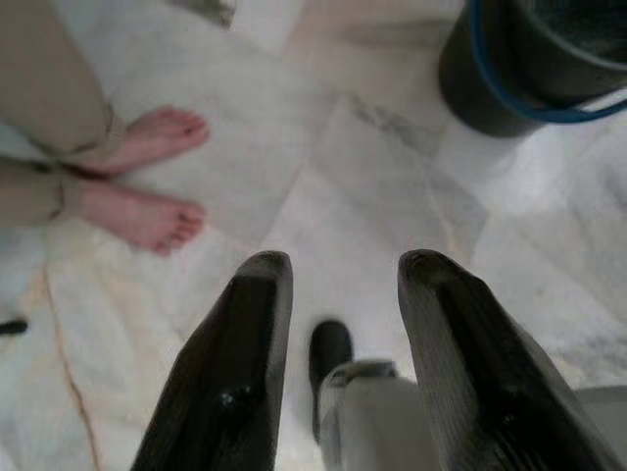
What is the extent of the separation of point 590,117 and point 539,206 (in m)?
0.189

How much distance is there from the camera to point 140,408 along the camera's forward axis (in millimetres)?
630

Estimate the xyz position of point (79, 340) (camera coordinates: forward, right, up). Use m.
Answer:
(0.638, -0.382, -0.172)

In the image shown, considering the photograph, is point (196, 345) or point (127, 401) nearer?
point (196, 345)

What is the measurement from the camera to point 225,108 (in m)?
0.687

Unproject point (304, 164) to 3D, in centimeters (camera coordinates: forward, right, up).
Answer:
(67.5, -2.0, 12.0)

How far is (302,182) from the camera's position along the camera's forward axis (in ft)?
2.202

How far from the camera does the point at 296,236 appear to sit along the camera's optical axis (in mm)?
660

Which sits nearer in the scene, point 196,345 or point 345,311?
point 196,345

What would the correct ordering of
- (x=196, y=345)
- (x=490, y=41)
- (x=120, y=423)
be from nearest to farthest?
(x=196, y=345) < (x=490, y=41) < (x=120, y=423)

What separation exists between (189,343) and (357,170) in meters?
0.629

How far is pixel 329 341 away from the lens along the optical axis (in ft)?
1.996

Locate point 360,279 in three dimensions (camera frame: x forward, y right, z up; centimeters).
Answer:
(65.3, 7.3, -7.3)

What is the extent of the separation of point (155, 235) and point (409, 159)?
44.2cm

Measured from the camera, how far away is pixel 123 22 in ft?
2.398

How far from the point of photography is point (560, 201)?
2.230 feet

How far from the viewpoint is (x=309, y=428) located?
2.039 ft

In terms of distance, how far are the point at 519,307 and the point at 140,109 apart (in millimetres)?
732

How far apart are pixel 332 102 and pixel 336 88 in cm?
2.7

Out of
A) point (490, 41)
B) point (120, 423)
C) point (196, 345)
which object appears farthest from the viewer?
point (120, 423)

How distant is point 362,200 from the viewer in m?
0.669

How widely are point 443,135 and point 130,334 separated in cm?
62.2

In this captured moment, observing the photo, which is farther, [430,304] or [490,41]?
[490,41]
